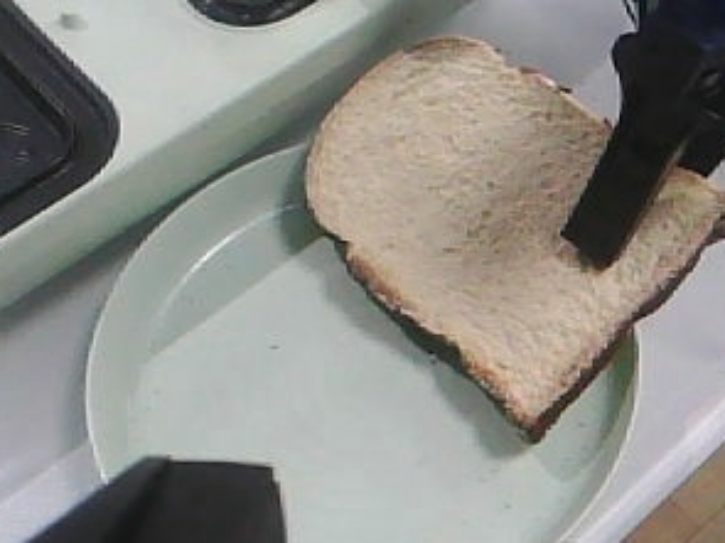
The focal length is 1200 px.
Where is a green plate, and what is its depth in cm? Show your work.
Pixel: (239, 350)
Endpoints: (118, 283), (562, 536)
Apparent size = √((562 - 118)² + (536 - 283)²) = 511 px
Real size ≈ 17.5 cm
Distance = focal length × real size / apparent size = 1200 × 17.5 / 511 = 41.1 cm
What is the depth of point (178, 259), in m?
0.43
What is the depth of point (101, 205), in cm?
40.3
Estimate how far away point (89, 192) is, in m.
0.39
